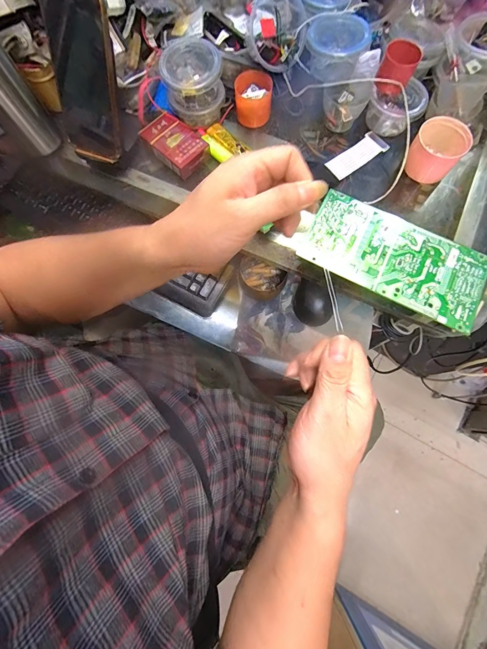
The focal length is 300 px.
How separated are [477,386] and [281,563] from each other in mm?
1225

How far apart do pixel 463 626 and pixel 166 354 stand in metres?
1.402

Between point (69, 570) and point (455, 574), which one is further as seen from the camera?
point (455, 574)

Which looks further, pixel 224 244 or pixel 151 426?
pixel 151 426

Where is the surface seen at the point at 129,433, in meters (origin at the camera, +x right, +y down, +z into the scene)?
(-0.111, 0.106, 0.296)

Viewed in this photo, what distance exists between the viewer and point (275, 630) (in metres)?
0.271

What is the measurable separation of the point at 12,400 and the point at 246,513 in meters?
0.377

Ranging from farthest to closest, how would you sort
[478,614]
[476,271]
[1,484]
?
[478,614] → [476,271] → [1,484]

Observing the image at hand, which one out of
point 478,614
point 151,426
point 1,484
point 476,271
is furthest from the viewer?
point 478,614

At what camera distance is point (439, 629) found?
1.031m

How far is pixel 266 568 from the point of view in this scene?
0.293 m

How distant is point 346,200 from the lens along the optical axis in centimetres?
39.7

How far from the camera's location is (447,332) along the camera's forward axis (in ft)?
1.201

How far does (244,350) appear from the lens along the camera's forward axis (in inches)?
19.49

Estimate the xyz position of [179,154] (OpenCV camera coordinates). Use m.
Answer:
(-0.089, -0.235, 0.421)

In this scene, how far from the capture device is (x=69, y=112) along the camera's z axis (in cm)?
107.5

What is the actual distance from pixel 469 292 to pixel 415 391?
0.915 metres

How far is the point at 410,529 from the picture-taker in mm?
1077

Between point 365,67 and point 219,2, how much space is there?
0.741 ft

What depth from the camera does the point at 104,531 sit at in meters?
0.253

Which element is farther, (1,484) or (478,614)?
(478,614)

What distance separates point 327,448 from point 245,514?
316 millimetres

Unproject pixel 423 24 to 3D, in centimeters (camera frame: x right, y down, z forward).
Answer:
(25.3, -42.2, 42.7)
